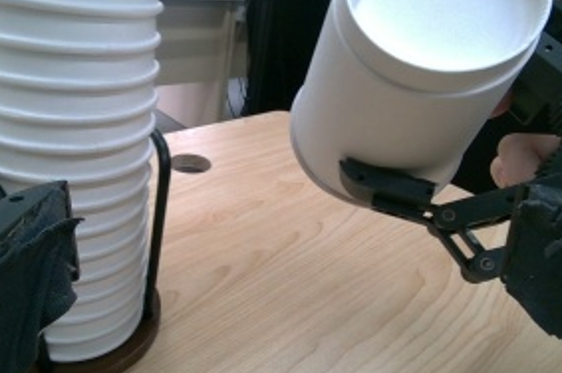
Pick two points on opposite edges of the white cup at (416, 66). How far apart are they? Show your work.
Real span ≈ 6.0 cm
Endpoints: (323, 33), (498, 96)
Apparent span = sqrt((498 - 323)^2 + (96 - 33)^2) = 186 px
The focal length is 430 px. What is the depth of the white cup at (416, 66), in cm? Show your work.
Distance from the camera = focal length * real span / apparent span = 430 * 6.0 / 186 = 13.9 cm
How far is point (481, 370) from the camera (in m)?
0.282
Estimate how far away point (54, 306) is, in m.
0.082
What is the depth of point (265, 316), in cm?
30.3
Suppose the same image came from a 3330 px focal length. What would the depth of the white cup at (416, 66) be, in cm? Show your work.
Distance from the camera = focal length * real span / apparent span = 3330 * 6.0 / 186 = 107.4 cm
